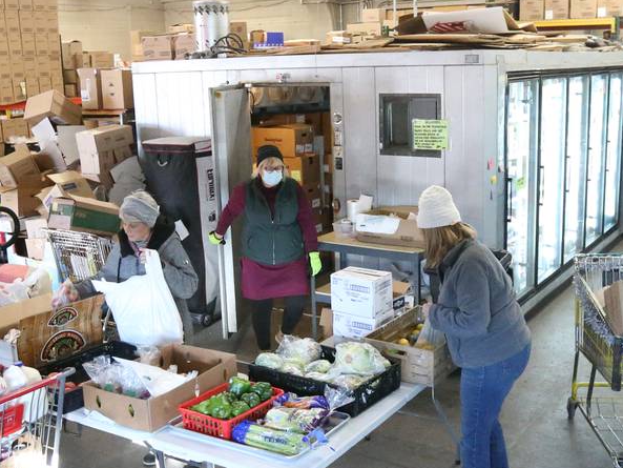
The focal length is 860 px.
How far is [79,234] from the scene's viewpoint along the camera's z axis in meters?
6.23

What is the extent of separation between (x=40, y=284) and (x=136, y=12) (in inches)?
713

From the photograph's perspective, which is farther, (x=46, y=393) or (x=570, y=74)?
(x=570, y=74)

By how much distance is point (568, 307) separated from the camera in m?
8.28

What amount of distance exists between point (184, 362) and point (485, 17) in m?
4.73

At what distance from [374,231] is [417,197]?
2.91 ft

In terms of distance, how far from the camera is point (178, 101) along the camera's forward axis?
782 centimetres

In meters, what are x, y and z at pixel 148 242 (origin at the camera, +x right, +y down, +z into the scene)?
(-0.98, 0.05, 5.05)

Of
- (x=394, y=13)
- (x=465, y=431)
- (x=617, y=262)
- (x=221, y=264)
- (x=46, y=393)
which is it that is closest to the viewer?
(x=46, y=393)

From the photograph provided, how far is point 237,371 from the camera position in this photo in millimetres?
4011

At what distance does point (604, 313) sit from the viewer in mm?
5004

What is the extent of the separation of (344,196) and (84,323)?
3411 millimetres

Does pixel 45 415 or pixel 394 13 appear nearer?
pixel 45 415

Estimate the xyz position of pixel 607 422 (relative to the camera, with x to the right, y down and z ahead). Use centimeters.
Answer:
(186, 120, 555)

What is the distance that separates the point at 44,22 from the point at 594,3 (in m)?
8.25

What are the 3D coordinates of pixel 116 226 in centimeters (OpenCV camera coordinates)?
(-149, -5, 642)

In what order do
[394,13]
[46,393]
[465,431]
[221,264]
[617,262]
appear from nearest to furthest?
1. [46,393]
2. [465,431]
3. [617,262]
4. [221,264]
5. [394,13]

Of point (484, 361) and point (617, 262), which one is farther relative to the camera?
point (617, 262)

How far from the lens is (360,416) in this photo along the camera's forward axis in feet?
11.7

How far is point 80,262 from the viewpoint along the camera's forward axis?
20.1 ft

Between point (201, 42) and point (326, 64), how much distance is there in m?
1.50

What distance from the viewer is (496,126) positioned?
21.6 feet

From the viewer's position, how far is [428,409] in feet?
19.2
